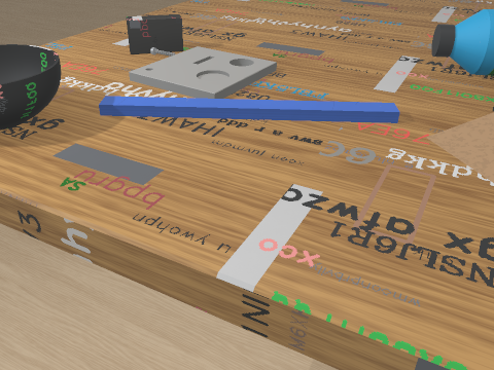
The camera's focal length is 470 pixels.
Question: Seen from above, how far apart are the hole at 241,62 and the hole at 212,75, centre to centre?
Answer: 4.8 centimetres.

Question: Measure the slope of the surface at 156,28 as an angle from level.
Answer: 90 degrees.

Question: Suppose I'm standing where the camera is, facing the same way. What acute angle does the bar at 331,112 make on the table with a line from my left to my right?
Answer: 2 degrees.

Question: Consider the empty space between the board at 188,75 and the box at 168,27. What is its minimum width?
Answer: 1.9 centimetres.

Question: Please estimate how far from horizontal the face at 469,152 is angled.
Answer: 13 degrees.

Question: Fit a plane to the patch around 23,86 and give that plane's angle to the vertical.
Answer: 3 degrees.

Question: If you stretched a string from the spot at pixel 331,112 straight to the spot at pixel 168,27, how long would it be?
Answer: 23.5 centimetres.

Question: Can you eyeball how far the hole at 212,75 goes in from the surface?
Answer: 0.3 centimetres.

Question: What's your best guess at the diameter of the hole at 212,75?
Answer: 3.0 centimetres.

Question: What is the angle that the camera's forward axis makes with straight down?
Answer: 58 degrees.

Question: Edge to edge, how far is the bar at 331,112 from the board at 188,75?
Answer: 1.3 centimetres.

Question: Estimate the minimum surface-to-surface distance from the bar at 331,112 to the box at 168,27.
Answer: 14.6 centimetres.

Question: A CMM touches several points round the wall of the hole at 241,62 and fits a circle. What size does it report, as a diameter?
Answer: 2.4 centimetres.

